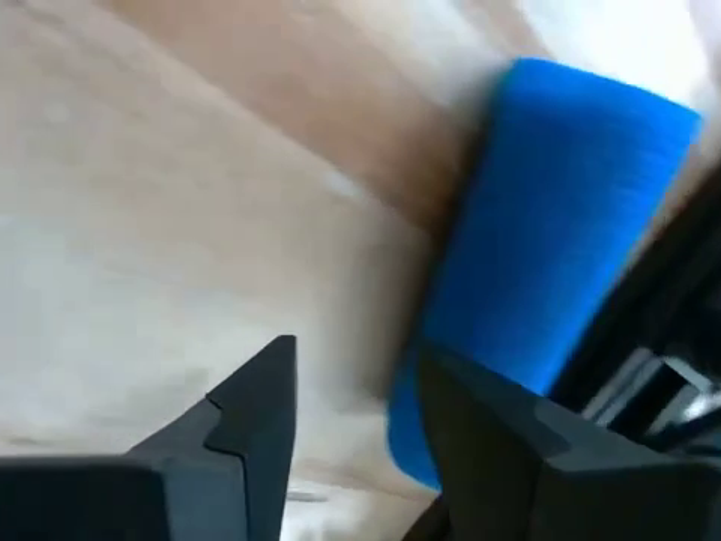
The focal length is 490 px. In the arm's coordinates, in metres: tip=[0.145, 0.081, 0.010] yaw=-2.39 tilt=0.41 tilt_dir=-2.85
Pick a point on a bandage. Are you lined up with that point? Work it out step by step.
Bandage: at (564, 257)
Spot straight below the gripper: (323, 304)
Error right in the image: about 0.045 m
Error up in the image: about 0.020 m
Image right, in the arm's axes = (cos(yaw), sin(yaw)) = (cos(-2.39), sin(-2.39)) = (-0.731, -0.683)
Image up, in the arm's axes = (-sin(yaw), cos(yaw)) = (0.683, -0.731)
Move = error right * image right + error up * image up = 0.045 * (-0.731, -0.683) + 0.020 * (0.683, -0.731) = (-0.019, -0.045) m
New position = tip + move = (0.145, 0.081) + (-0.019, -0.045) = (0.126, 0.036) m
Length of the move = sqrt((-0.019)^2 + (-0.045)^2) = 0.049 m
Lined up (within 0.02 m)? 0.049 >= 0.02, so no
